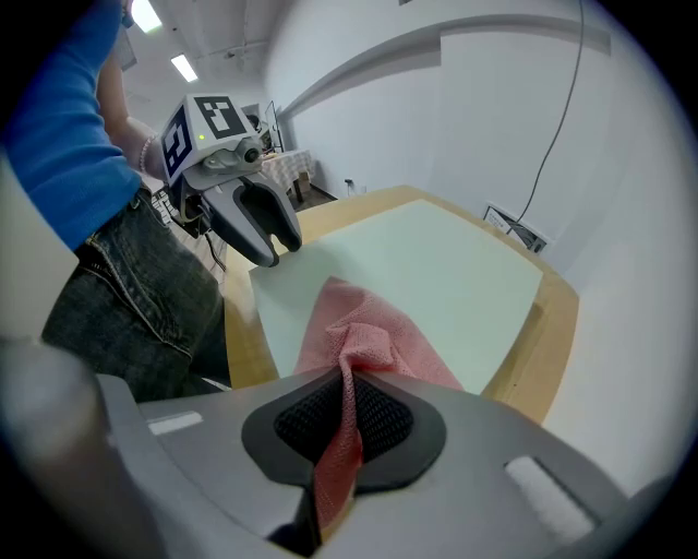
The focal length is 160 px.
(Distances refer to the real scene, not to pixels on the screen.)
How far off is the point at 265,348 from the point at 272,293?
0.071m

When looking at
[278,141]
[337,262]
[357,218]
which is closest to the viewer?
[337,262]

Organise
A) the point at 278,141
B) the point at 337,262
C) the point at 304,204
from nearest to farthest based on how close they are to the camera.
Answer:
1. the point at 337,262
2. the point at 304,204
3. the point at 278,141

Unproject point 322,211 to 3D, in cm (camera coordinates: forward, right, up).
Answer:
(41.7, -7.0, 19.5)

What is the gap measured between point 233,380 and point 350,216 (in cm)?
38.7

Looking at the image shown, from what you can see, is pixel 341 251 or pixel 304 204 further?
pixel 304 204

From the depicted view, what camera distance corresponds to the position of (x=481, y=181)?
0.534m

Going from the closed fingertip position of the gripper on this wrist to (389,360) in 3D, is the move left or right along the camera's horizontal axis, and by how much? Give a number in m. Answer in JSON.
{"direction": "right", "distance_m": 0.036}

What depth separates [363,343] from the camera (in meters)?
0.112

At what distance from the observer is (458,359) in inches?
4.27

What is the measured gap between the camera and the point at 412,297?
0.150 meters

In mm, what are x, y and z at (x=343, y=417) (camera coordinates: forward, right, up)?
(91, -4, -88)

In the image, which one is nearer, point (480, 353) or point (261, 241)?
point (480, 353)

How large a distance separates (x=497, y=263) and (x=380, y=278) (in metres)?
0.160

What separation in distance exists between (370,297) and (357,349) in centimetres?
4.7

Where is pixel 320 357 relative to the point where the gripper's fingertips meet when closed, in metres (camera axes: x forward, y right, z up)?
(0.016, -0.015, -0.005)

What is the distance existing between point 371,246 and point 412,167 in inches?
42.16

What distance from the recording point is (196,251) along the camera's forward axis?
190.8 centimetres

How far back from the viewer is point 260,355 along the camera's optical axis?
6.85 inches

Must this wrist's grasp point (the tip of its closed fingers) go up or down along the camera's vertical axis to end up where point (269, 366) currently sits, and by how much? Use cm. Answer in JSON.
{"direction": "down", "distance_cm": 4.0}

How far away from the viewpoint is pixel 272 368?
0.163 m

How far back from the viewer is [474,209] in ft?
2.054

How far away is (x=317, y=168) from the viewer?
7.253 ft

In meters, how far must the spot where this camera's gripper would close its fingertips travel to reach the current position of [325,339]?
0.025

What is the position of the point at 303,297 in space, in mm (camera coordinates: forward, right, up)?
(162, -45, -14)

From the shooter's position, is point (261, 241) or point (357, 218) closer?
point (261, 241)

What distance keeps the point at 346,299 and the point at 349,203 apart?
0.379 m
